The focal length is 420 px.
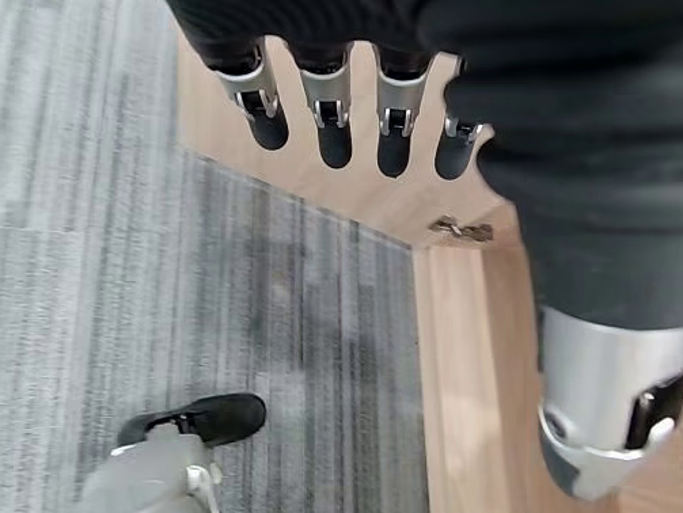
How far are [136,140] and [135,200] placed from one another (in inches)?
3.72

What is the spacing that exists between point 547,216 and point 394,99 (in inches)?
3.75

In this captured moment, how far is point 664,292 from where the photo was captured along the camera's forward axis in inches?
2.63

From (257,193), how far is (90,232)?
0.778 ft

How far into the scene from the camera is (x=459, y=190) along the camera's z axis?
54.2 centimetres

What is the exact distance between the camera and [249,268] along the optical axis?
0.656m

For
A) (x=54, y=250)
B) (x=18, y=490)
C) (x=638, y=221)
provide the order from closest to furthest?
1. (x=638, y=221)
2. (x=18, y=490)
3. (x=54, y=250)

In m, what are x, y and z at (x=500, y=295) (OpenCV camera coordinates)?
(0.278, 0.068, 0.723)

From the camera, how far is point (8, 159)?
58.9 cm

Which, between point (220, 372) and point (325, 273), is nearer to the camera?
point (220, 372)

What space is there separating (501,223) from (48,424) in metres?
0.640

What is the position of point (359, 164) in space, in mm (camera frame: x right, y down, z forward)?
(24, -118, 552)

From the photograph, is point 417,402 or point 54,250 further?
point 417,402

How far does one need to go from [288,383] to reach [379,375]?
152 mm

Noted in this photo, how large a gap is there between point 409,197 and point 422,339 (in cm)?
25.8

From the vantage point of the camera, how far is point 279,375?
2.068 feet

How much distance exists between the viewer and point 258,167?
0.637 meters

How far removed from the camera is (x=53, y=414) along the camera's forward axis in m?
0.527

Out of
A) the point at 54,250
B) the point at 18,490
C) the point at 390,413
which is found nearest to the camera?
the point at 18,490

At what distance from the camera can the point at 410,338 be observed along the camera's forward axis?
722 mm

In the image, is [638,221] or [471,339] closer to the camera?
[638,221]

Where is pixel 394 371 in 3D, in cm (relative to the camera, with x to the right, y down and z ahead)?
(8.9, 19.3, 69.7)

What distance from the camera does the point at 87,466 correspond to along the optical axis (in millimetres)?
523
